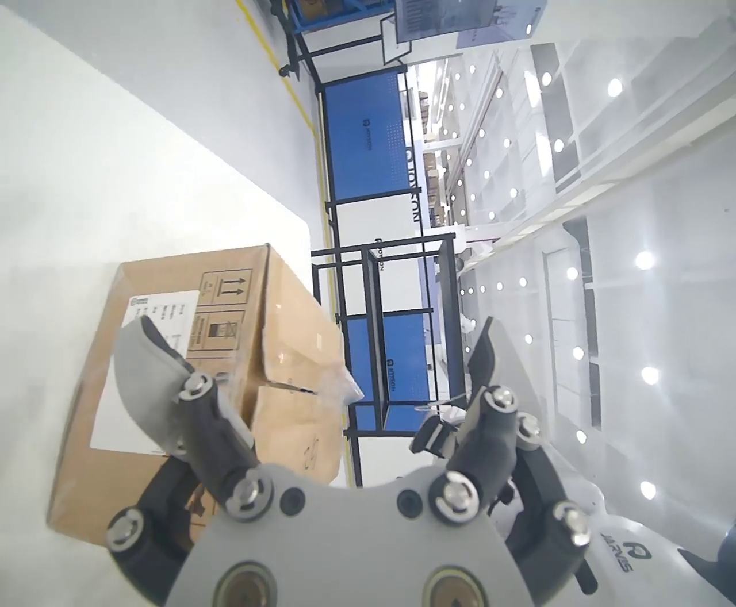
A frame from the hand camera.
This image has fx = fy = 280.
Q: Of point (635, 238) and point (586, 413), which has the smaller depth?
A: point (635, 238)
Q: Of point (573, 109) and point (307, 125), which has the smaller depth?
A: point (307, 125)
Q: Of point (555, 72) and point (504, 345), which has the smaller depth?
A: point (504, 345)
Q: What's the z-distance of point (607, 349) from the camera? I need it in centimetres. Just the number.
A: 395
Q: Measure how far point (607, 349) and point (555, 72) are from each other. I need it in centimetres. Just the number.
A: 420
